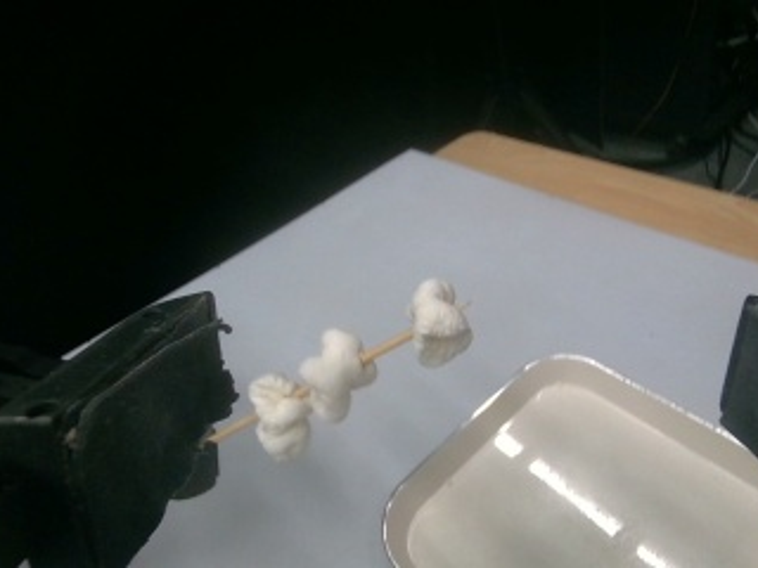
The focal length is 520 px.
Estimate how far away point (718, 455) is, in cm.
24.4
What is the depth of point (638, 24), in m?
1.298
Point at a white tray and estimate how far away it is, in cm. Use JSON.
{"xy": [581, 479], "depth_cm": 25.8}
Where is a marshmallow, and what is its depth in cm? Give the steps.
Location: (441, 330)
Edge pixels: (412, 332), (460, 311)
Size in pixels = √((460 − 412)² + (332 − 311)²) = 52 px
True size ≈ 1.4 cm
Distance = focal length × true size ÷ size in pixels = 520 × 1.4 ÷ 52 = 14.0 cm
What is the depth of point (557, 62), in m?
1.427
